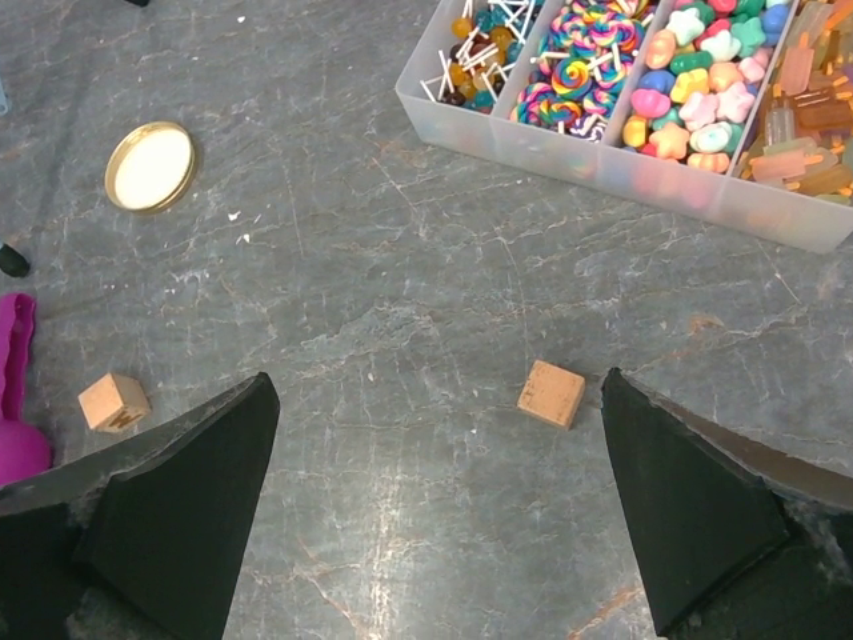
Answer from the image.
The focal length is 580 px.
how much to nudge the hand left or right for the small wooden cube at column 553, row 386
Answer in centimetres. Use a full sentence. For the fingers to line up with the small wooden cube at column 553, row 386, the hand should shift 6.4 cm right.
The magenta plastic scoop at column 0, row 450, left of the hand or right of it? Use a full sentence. Horizontally, the magenta plastic scoop at column 0, row 450 is offset from the gripper to the left.
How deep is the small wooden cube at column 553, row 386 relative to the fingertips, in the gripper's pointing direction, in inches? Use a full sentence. The axial distance from the jaws to the small wooden cube at column 553, row 386 is 3.9 in.
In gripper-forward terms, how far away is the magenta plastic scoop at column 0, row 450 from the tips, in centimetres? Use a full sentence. The forward offset of the magenta plastic scoop at column 0, row 450 from the gripper's fingertips along the approach axis is 9.9 cm.
